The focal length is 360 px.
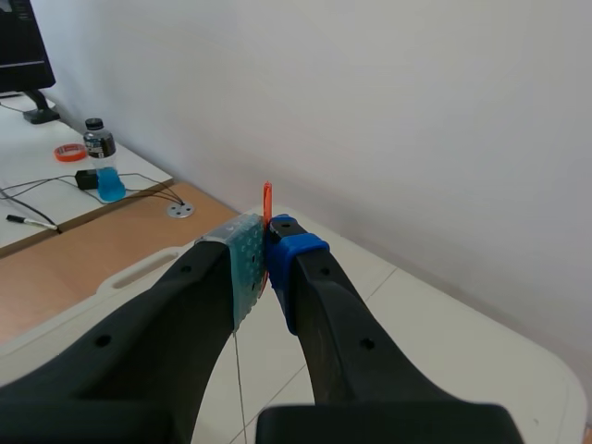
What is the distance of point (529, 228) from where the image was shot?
54.4 cm

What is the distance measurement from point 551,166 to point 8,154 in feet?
4.738

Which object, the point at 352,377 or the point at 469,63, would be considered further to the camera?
the point at 469,63

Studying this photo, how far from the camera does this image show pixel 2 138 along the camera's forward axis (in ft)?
4.030

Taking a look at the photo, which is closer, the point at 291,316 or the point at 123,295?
the point at 291,316

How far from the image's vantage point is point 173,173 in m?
1.152

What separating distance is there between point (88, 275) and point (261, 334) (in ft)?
1.778

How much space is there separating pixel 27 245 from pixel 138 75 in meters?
0.544

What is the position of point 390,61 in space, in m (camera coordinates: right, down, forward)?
(0.140, -0.250, 0.567)

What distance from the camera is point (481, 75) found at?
496mm

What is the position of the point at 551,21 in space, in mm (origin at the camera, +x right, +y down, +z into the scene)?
(298, -237, 426)

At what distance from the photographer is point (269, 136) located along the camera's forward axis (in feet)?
2.655

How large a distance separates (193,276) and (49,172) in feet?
4.107

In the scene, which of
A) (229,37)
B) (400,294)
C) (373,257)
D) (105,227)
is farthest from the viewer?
(105,227)

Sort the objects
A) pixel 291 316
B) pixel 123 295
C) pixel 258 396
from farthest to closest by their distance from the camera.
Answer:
pixel 123 295, pixel 258 396, pixel 291 316

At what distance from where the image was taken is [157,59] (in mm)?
943

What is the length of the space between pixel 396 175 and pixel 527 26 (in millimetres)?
285

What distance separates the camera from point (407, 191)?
65.2 cm

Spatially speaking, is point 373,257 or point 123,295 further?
point 373,257

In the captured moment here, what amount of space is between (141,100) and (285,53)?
60.4cm

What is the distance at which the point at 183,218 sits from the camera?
97.7 cm

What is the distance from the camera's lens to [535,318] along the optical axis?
60.1 cm

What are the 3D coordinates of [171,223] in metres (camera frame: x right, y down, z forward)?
(-0.345, 0.008, 0.959)
